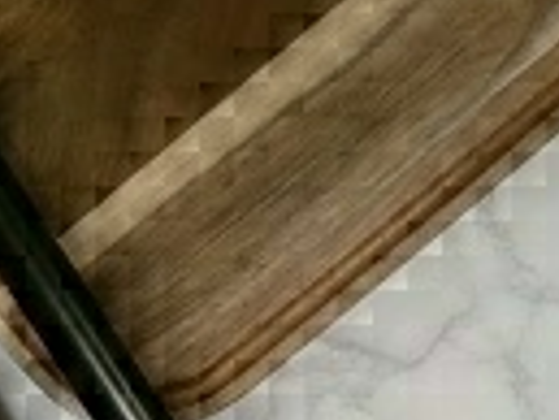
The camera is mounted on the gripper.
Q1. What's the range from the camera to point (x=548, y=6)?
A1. 0.488 m

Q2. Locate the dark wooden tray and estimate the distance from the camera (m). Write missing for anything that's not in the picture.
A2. (x=279, y=41), 0.493 m

